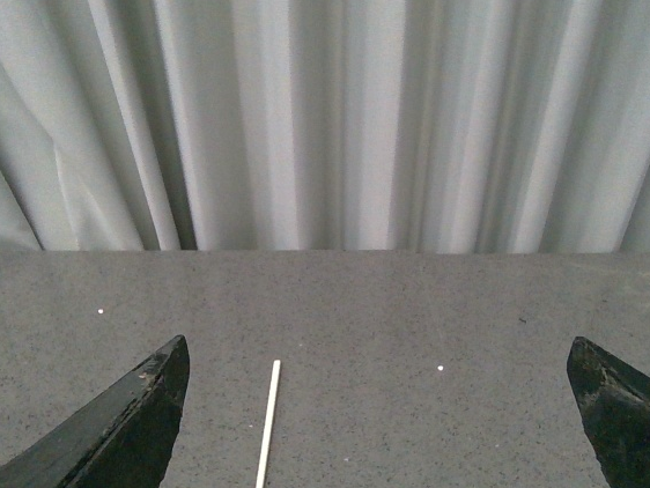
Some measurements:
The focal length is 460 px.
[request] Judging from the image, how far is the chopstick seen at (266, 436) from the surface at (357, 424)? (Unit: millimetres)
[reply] 84
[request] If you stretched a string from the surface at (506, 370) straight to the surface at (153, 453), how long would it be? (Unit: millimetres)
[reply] 462
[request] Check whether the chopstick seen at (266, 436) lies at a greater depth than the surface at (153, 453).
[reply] Yes
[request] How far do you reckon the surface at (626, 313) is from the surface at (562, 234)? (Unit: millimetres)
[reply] 190
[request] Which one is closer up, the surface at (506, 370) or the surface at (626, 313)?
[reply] surface at (506, 370)
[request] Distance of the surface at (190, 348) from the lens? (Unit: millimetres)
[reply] 513
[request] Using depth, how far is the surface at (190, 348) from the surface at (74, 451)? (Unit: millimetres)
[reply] 469
